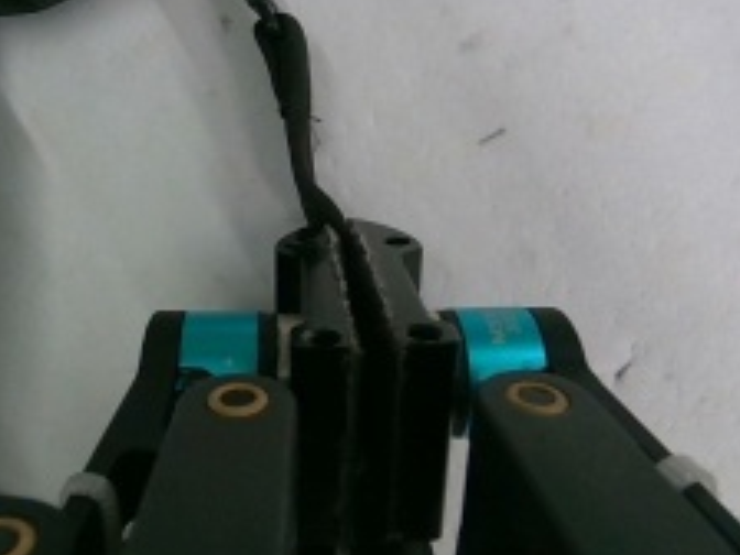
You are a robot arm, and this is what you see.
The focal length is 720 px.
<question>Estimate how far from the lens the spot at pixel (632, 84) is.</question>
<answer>approximately 122 mm</answer>
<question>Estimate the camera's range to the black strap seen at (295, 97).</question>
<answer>approximately 111 mm</answer>
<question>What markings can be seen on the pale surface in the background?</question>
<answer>The pale surface bears a few small dark specks and faint smudges.</answer>
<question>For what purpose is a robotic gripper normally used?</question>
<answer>A robotic gripper is normally used to grasp, hold and move objects.</answer>
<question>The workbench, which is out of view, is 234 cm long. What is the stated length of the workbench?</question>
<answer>234 cm</answer>
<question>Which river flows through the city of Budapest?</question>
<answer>The Danube flows through Budapest.</answer>
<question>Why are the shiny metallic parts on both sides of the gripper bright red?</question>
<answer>The shiny metallic parts on the gripper are not red but teal.</answer>
